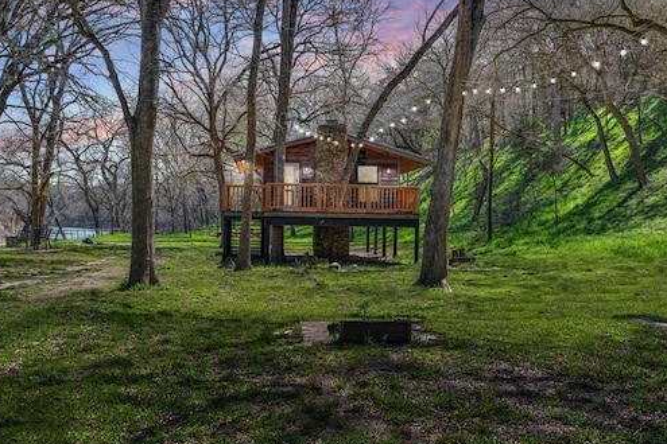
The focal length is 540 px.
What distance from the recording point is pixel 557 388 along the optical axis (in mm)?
5136

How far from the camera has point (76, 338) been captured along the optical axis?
274 inches

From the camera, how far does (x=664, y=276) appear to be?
13.8 meters

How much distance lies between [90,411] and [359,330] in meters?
3.32

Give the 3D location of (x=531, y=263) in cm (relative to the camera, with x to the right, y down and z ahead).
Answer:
(687, 143, 1895)

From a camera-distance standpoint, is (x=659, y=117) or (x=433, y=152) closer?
(x=659, y=117)

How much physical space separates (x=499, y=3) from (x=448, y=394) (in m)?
14.8

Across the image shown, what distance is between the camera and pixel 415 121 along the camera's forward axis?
44748mm

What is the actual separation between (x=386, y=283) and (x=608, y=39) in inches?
778

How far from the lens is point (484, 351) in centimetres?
639

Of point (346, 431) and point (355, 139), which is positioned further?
point (355, 139)

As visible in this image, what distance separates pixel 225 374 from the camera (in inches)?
217

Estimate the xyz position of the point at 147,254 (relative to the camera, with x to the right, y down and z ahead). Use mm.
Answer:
(-3970, 706, 11545)

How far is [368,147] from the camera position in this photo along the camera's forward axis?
24.8m

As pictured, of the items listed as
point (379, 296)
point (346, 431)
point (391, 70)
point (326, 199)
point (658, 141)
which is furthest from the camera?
point (391, 70)

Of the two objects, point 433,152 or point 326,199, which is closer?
point 326,199

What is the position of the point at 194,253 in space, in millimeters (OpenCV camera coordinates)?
(-6446, 1473, 25141)

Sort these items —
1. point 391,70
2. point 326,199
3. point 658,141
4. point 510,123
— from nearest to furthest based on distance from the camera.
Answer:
point 326,199 < point 658,141 < point 391,70 < point 510,123

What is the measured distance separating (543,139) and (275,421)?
39.7 meters

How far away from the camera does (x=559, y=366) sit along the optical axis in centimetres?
584

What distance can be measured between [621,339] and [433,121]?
38.4 metres

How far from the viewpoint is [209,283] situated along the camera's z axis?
514 inches

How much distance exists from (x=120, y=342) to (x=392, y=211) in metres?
13.8
